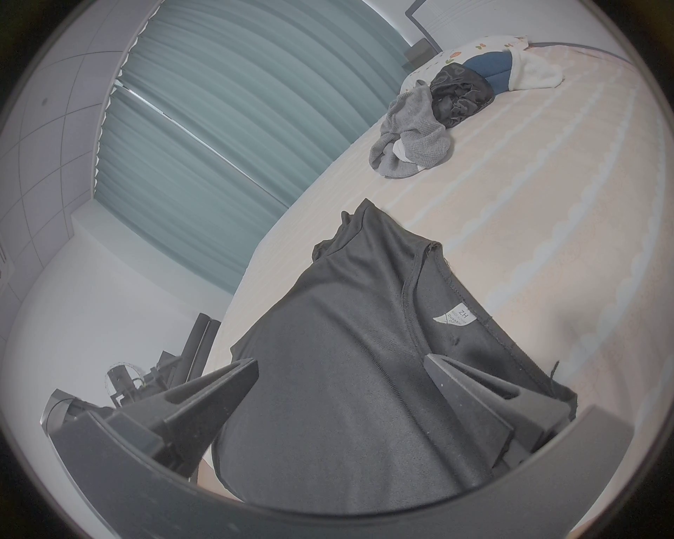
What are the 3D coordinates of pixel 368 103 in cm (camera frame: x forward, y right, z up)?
(105.3, 23.7, 124.5)

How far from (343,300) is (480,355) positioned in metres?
0.177

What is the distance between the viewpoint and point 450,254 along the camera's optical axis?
169 mm

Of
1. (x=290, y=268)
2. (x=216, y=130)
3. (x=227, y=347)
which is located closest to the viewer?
(x=290, y=268)

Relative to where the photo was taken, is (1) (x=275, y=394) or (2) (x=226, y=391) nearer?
(2) (x=226, y=391)

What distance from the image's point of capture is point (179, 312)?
191.0 centimetres

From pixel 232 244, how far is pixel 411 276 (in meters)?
2.113

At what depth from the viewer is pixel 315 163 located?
4.472 ft

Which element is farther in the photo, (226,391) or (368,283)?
(368,283)

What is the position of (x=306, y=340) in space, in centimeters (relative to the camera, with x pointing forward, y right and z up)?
(26.4, -4.6, -10.7)

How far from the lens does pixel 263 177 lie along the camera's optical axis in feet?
4.627

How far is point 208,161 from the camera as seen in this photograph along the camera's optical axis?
1.250 m

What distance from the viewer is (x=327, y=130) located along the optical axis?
1.187 metres

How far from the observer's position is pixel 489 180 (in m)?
0.167

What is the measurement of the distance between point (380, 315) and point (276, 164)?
1.582 metres

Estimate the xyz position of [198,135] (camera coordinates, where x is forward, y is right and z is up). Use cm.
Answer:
(108.0, -116.9, 114.3)

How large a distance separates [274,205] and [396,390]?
1.741 meters

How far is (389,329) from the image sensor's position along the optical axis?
0.174 metres

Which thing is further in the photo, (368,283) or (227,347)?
(227,347)

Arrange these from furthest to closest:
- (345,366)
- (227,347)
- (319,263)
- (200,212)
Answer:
(200,212) > (227,347) > (319,263) > (345,366)

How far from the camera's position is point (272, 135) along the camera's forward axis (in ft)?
3.889

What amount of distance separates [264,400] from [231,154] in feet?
5.684

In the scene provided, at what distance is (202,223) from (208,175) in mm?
556
